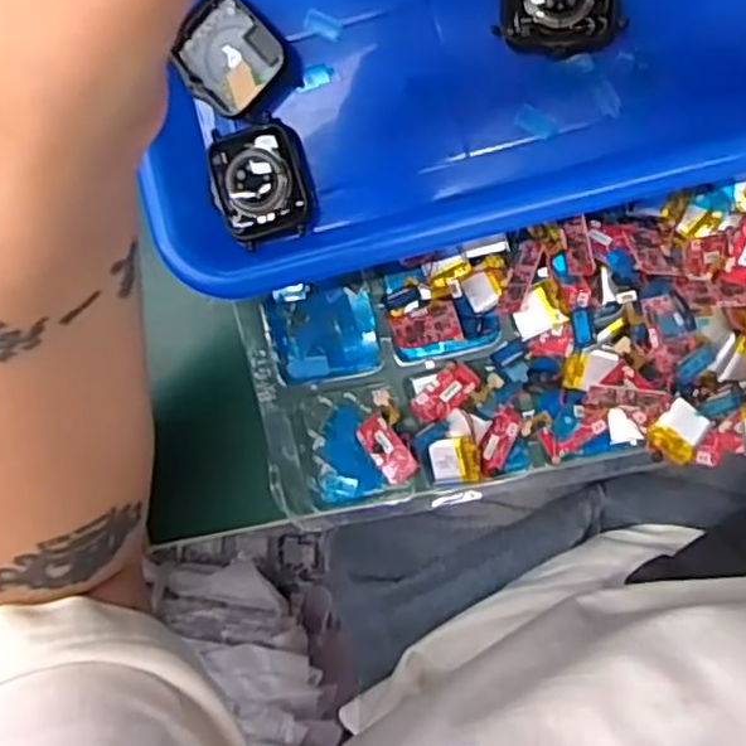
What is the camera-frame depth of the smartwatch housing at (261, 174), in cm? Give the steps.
Edges: (247, 126), (276, 239)
Physical span across the view ≈ 4.5 cm
Apparent span = √((276 − 247)² + (239 − 126)²) = 117 px
Focal length ≈ 800 px
Distance = focal length × physical span ÷ apparent span = 800 × 4.5 ÷ 117 = 30.8 cm
